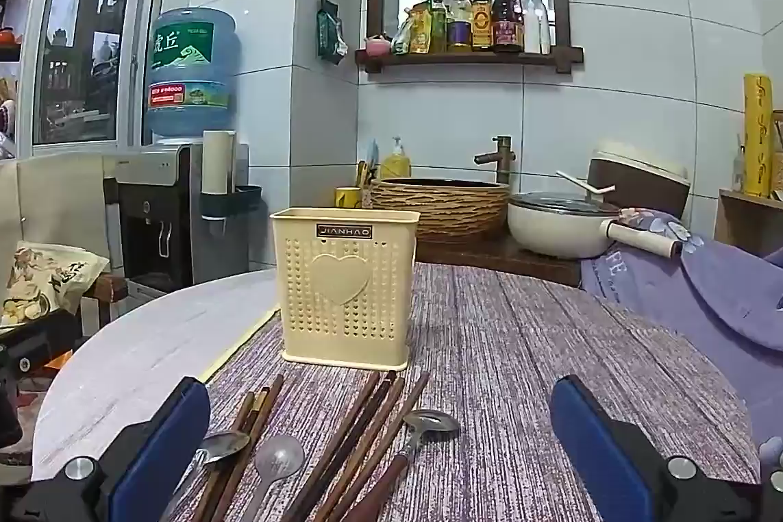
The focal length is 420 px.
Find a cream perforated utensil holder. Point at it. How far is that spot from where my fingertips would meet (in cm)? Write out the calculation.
Where the fingertips would meet: at (380, 372), depth: about 12.9 cm
Cream perforated utensil holder: at (342, 263), depth: about 40.0 cm
Forward = object depth - fingertip depth = 40.0 - 12.9 = 27.1 cm
Right of the fingertips: about -3.4 cm
Down from the fingertips: about -2.9 cm
Straight-line distance = sqrt(forward^2 + right^2 + down^2) = sqrt(27.1^2 + (-3.4)^2 + (-2.9)^2) = 27.5 cm
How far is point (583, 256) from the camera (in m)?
0.869
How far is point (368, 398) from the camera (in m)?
0.367
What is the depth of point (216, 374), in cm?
39.6
